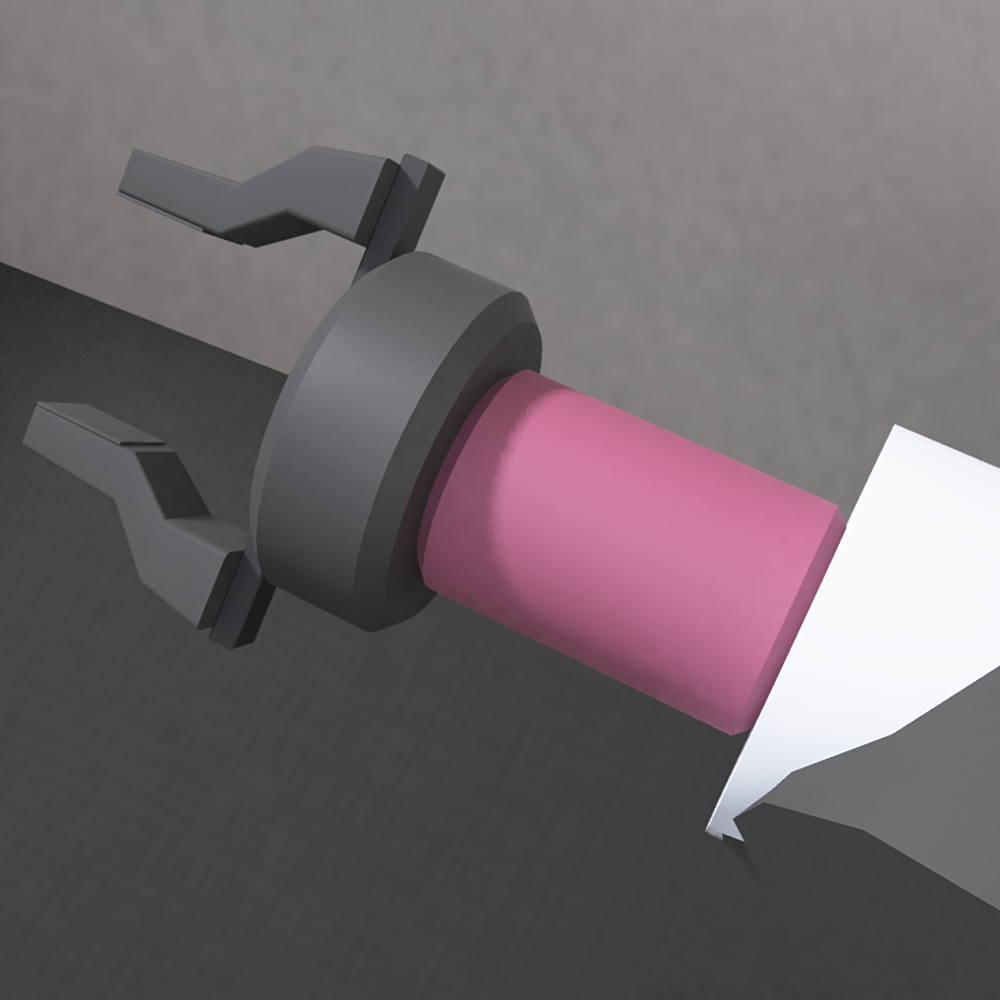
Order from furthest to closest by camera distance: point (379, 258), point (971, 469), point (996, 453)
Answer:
point (996, 453) > point (379, 258) > point (971, 469)

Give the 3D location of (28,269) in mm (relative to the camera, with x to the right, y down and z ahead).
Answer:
(-189, -93, 569)

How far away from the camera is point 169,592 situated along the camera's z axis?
280 millimetres

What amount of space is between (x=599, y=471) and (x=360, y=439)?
0.139 feet

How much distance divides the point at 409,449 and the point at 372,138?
0.187m

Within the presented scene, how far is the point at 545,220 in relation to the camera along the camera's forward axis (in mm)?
398

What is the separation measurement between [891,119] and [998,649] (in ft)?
0.484

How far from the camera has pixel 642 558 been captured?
245 mm

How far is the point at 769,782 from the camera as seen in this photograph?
0.228 meters

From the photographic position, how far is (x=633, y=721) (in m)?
0.465

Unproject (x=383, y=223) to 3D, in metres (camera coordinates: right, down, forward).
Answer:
(-0.022, -0.053, 0.273)

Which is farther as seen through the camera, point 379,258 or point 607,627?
point 379,258

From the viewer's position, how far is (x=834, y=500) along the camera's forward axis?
1.458 ft

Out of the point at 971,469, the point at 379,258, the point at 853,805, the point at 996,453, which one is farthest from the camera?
the point at 996,453

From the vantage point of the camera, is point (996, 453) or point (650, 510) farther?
point (996, 453)

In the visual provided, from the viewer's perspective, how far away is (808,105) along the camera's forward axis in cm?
32.3

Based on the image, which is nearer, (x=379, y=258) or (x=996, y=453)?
(x=379, y=258)

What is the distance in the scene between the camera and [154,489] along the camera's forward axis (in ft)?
0.930

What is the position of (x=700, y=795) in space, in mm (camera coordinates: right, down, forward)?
(64, 94, 451)

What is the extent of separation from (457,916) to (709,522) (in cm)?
23.1

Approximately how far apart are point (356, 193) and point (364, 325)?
33mm

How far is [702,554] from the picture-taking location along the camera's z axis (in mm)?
243
